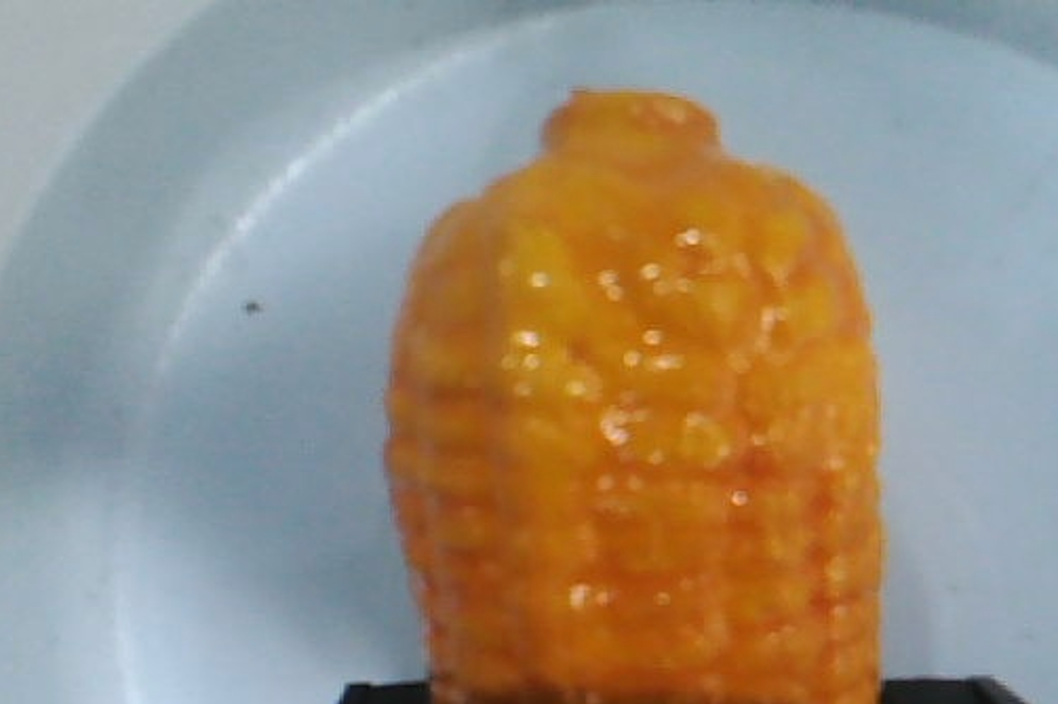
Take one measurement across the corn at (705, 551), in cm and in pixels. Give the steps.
Actual size ≈ 4.1 cm
Opposite edges: (407, 556), (879, 549)
Size in pixels = √((879 − 407)² + (556 − 549)²) = 472 px
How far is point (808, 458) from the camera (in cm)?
8.3
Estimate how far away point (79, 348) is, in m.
0.132
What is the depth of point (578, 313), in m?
0.079
